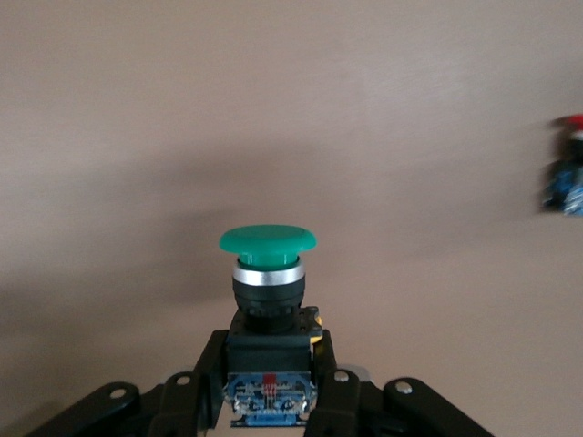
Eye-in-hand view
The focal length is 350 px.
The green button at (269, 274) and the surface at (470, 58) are 0.25m apart.
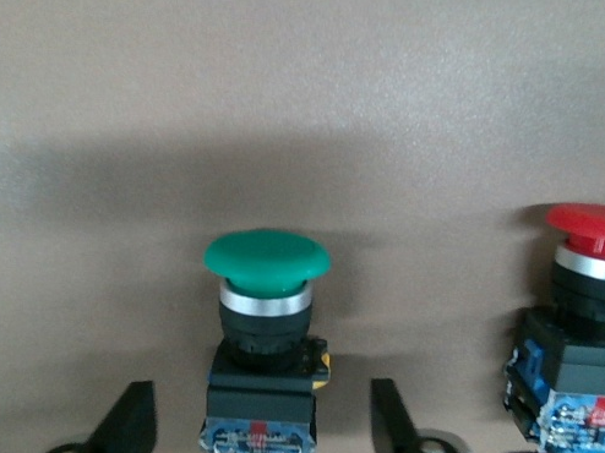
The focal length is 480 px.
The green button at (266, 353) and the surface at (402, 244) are 0.06m apart.
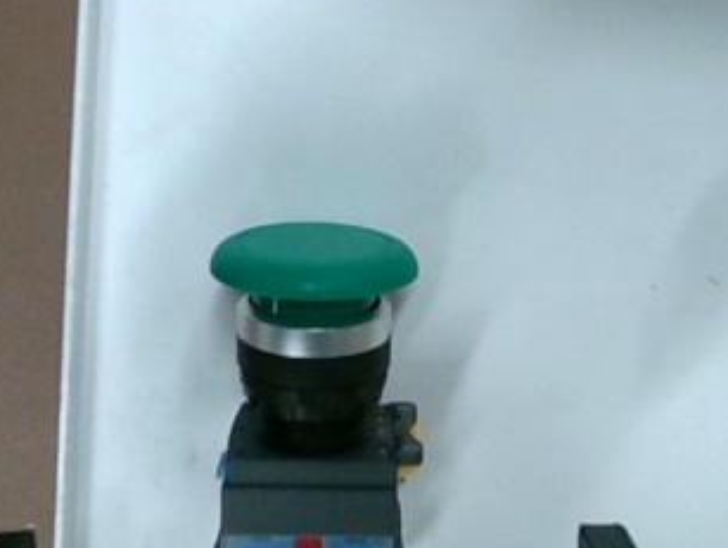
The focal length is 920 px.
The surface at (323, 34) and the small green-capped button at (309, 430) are 0.08m apart.
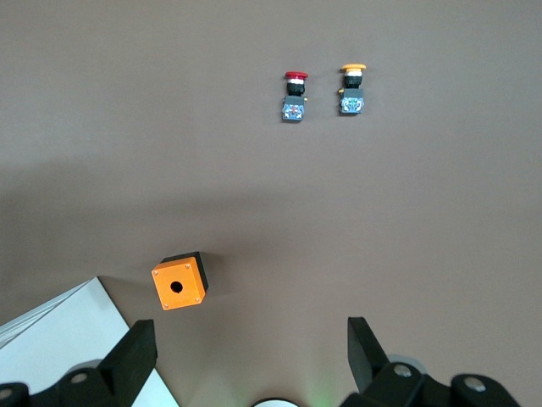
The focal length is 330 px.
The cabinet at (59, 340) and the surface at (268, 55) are 0.56m apart.
